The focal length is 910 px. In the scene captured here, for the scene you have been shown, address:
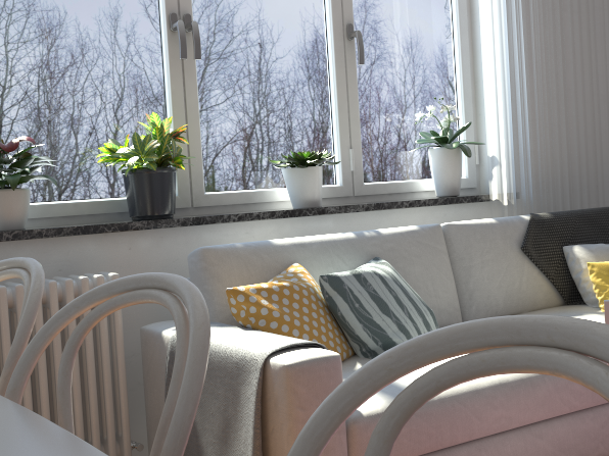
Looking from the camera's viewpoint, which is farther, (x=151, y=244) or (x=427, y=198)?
(x=427, y=198)

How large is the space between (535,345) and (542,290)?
124 inches

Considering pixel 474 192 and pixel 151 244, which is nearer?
pixel 151 244

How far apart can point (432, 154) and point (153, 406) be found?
1757 mm

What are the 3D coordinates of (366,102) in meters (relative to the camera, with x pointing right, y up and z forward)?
(0.27, 0.56, 4.00)

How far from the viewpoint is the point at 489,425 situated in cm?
252

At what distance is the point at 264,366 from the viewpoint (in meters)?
2.28

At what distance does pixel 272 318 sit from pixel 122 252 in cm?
74

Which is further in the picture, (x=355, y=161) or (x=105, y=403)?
(x=355, y=161)

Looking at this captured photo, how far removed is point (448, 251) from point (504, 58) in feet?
3.34

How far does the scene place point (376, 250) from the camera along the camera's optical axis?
3.28 metres

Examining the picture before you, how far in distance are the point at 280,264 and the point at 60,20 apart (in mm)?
1201

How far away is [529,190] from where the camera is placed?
406cm

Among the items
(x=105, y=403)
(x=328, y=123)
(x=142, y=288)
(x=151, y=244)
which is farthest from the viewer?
(x=328, y=123)

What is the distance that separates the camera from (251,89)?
370cm

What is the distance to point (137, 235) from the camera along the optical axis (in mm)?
3184

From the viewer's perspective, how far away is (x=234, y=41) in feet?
12.0

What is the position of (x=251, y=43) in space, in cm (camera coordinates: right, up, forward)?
(-21, 76, 370)

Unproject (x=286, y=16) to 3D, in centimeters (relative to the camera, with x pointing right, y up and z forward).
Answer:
(-7, 89, 379)

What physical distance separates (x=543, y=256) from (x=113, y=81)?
1.83m

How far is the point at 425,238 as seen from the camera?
3424mm

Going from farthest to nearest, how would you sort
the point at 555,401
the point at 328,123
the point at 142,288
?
the point at 328,123 > the point at 555,401 > the point at 142,288

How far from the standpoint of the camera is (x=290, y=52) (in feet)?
12.5
